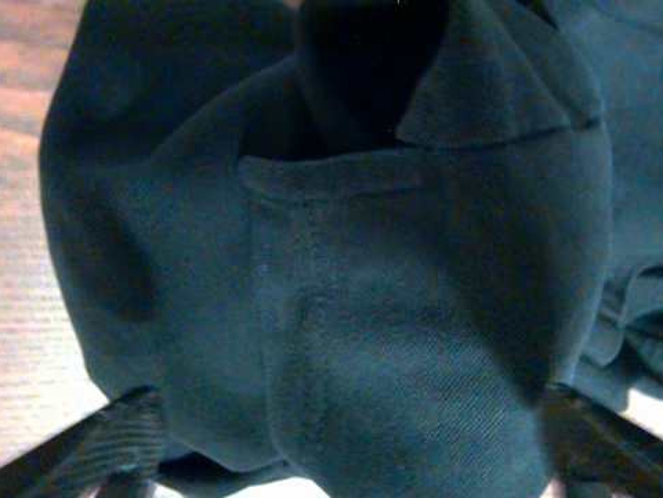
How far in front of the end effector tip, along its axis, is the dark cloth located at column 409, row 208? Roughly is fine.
around 0.02 metres
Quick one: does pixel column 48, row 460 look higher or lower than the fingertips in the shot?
lower
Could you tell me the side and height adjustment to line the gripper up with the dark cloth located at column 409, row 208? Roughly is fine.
0.01 metres to the right; 0.04 metres up
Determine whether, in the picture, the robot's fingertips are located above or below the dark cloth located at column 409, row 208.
below
